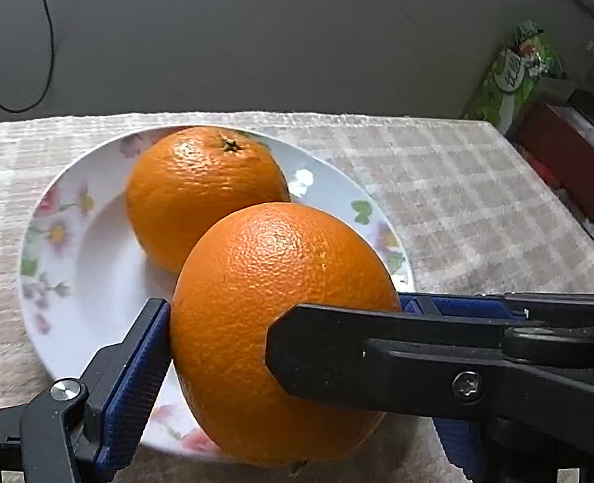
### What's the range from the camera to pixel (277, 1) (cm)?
Depth: 51.7 centimetres.

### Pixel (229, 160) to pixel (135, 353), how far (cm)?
Approximately 10.1 centimetres.

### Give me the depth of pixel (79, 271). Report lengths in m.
About 0.169 metres.

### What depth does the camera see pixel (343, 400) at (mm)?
Depth: 76 millimetres.

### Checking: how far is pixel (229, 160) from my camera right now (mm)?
Roughly 173 millimetres from the viewpoint.

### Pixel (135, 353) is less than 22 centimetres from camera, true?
yes

